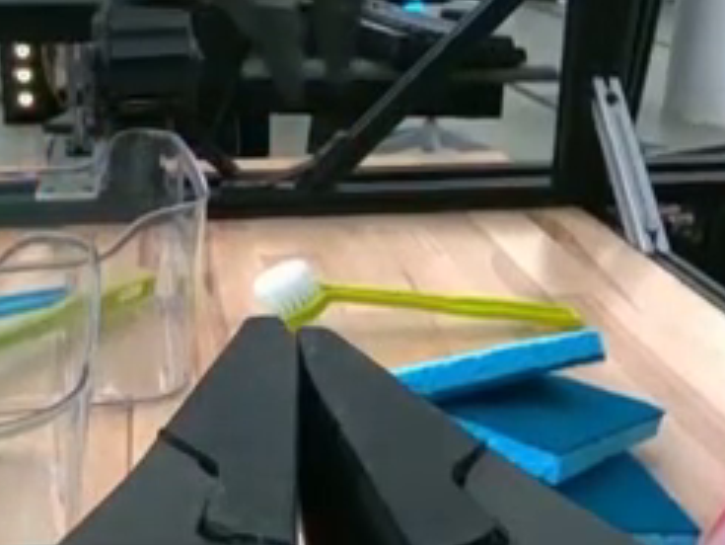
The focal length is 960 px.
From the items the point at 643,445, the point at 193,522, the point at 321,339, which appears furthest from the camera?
the point at 643,445

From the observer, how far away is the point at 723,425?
19.68 inches

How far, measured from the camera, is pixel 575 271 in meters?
0.665

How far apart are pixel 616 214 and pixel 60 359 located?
468 millimetres

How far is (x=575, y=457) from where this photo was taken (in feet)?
1.372

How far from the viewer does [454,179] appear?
0.847 m

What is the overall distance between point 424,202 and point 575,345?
1.127ft

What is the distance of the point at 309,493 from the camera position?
91 millimetres

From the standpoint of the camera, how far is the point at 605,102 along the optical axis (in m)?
0.785

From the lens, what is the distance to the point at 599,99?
2.588 ft

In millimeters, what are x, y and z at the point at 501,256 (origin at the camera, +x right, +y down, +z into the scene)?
(94, -13, 694)

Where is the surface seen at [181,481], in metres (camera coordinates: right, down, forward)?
(-0.013, 0.015, 0.070)

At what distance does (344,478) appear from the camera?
0.269 ft

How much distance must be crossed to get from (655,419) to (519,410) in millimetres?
58

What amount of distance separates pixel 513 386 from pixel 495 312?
0.399ft

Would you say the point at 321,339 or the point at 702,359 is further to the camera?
the point at 702,359

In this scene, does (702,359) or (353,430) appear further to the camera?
(702,359)

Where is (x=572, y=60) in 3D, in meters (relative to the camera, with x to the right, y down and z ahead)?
(0.163, -0.170, 0.783)

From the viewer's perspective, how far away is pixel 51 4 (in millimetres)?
1050

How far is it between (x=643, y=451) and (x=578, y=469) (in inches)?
2.24

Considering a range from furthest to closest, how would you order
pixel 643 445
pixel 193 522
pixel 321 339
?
pixel 643 445 > pixel 321 339 > pixel 193 522

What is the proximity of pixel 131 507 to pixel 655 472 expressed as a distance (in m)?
0.413
